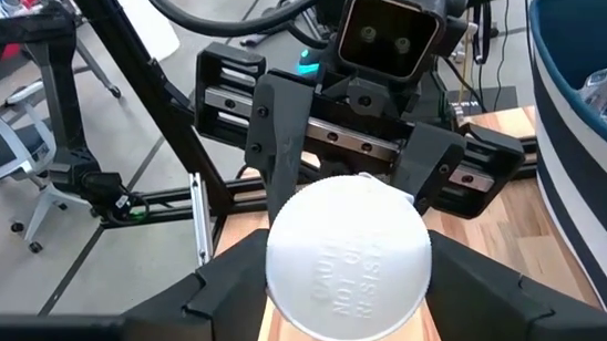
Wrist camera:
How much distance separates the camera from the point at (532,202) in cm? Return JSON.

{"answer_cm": 49.7}

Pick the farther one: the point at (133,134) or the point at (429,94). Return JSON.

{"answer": "point at (133,134)"}

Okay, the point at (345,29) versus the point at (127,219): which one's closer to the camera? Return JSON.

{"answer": "point at (345,29)"}

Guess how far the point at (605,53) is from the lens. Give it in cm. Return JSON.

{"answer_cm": 39.3}

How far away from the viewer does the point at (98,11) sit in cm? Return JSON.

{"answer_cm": 44.9}

